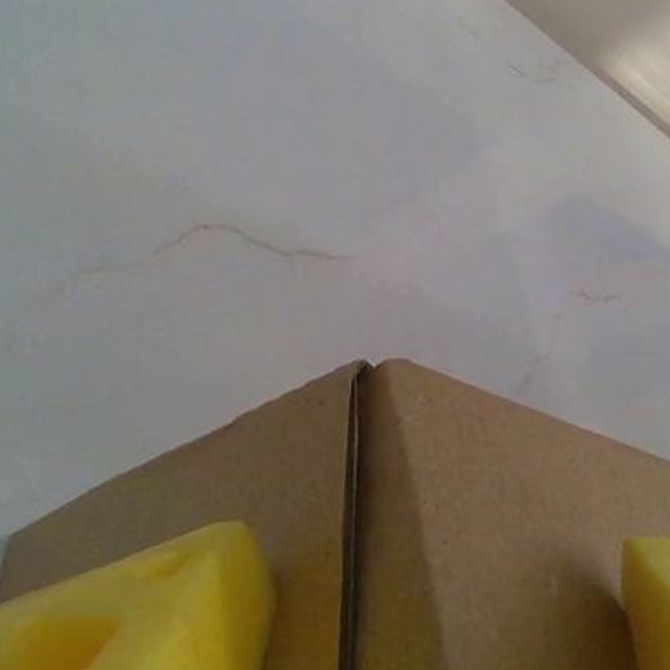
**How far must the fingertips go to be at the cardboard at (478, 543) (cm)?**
1.2 cm away.

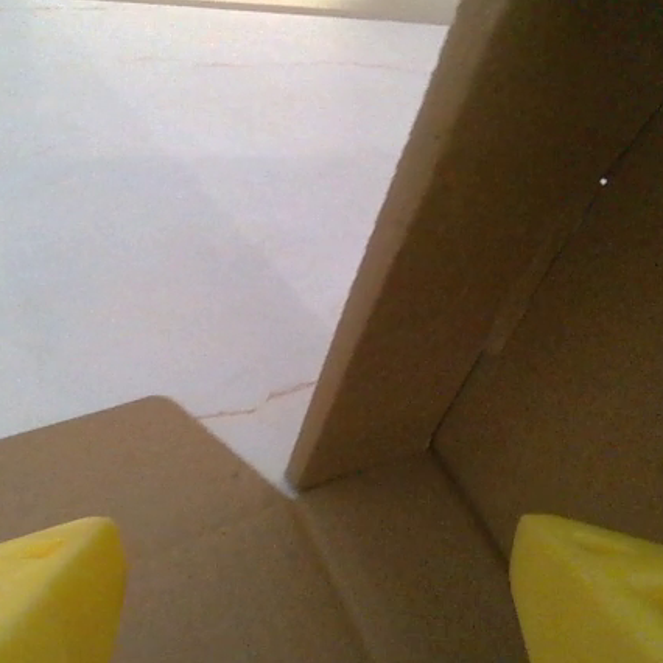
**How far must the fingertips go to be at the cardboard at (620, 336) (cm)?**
8.1 cm away.

